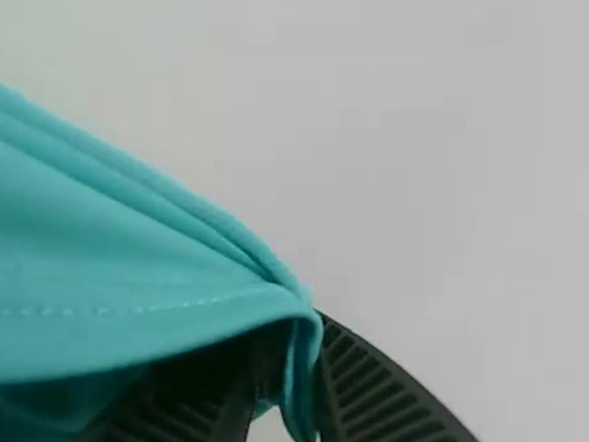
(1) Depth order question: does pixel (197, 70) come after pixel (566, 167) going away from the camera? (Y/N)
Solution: Y
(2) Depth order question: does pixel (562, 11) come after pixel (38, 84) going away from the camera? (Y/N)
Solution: N
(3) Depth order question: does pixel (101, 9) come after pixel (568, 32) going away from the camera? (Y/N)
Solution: Y
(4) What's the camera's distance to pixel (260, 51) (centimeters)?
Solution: Pixel (260, 51) sits about 41.8 cm away.
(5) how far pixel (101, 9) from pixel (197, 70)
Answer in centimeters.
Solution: Roughly 9.1 cm.
